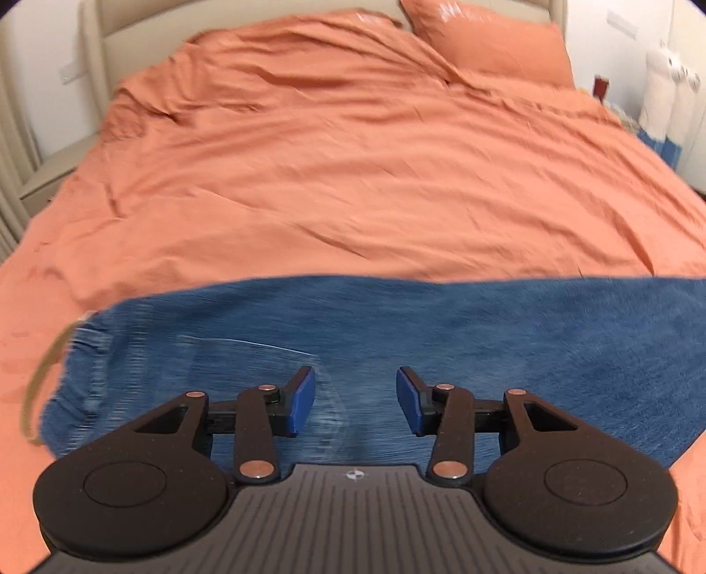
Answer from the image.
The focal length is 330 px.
measured depth of the orange bed cover seen at <353, 176> = 43.6 cm
distance camera to the waistband seen at <84, 353> = 20.7 cm
lens-to-surface at <209, 269> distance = 31.7 cm
the pants seen at <397, 335> compared to the surface at <200, 61>, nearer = the pants seen at <397, 335>
deeper of the surface at <172, 394> and the surface at <550, 354> = the surface at <550, 354>
